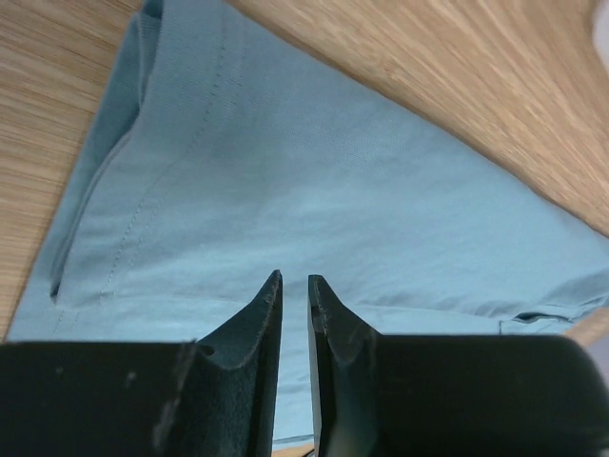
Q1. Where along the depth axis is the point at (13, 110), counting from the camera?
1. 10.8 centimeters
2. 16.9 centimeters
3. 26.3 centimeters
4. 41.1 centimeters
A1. 1

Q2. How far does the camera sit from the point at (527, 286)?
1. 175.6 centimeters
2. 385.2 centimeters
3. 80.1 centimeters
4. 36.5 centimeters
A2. 4

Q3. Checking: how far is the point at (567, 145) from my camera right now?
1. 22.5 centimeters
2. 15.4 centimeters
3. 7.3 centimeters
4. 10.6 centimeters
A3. 1

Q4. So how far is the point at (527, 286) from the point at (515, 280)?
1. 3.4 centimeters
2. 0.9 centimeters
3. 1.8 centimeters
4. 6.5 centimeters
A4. 1

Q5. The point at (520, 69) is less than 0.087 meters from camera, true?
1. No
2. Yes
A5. 1

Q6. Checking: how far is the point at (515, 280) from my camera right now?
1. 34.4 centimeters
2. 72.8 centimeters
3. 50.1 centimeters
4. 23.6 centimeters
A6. 1

